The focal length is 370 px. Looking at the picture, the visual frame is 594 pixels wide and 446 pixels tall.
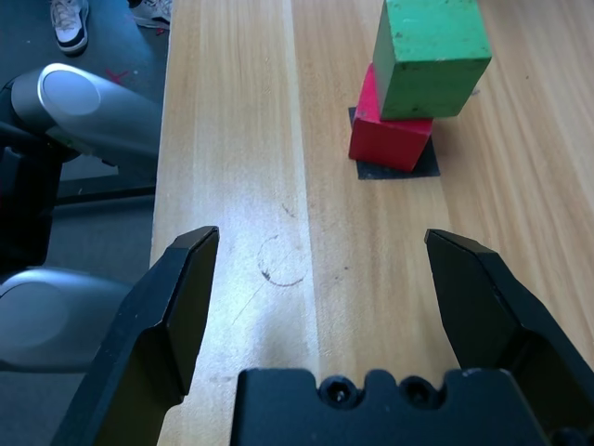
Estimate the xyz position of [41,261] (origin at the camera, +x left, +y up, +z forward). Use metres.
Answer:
(0.262, -0.040, 0.378)

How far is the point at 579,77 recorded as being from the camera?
0.24 meters

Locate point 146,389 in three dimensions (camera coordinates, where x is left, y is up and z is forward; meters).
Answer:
(0.032, -0.036, 0.079)

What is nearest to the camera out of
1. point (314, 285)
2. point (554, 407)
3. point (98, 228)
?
point (554, 407)

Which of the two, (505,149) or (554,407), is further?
(505,149)

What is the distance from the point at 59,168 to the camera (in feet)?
1.38

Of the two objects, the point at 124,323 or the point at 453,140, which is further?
the point at 453,140

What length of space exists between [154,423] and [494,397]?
2.81 inches

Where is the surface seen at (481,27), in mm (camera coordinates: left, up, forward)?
(-86, 89, 164)

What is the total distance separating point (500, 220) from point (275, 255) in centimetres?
13.1

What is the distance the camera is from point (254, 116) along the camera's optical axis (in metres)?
0.24

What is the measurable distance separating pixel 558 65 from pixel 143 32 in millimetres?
1459

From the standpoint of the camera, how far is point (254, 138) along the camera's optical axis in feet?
0.78

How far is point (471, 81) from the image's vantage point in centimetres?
16.9

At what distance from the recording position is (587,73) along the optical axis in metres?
0.24

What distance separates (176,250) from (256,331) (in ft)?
0.34

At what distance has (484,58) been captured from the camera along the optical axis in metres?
0.16

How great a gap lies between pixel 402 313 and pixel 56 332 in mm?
299

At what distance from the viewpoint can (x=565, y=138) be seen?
226mm

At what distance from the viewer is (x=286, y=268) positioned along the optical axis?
0.20 metres

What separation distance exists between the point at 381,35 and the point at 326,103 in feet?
0.22

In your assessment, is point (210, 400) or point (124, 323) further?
point (210, 400)

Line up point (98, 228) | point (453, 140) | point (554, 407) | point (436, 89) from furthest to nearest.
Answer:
point (98, 228) > point (453, 140) > point (436, 89) > point (554, 407)
